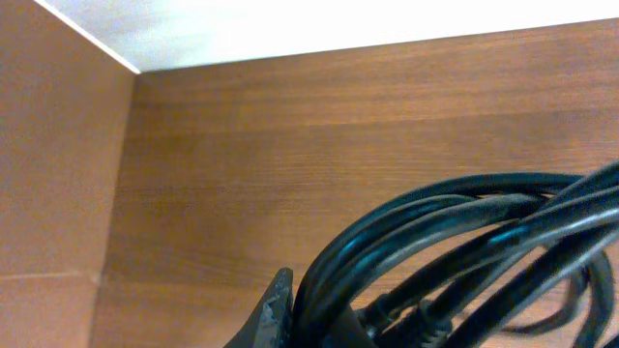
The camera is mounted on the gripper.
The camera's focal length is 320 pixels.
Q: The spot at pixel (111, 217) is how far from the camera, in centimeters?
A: 60.5 centimetres
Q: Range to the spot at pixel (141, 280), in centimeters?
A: 55.7 centimetres
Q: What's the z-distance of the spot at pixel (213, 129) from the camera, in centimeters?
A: 60.2 centimetres
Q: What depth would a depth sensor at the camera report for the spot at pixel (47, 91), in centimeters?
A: 51.2 centimetres
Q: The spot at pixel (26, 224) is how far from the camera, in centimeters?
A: 48.0 centimetres
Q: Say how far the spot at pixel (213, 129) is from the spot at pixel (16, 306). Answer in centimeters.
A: 40.5 centimetres
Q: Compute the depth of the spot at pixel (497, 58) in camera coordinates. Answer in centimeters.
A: 51.0 centimetres
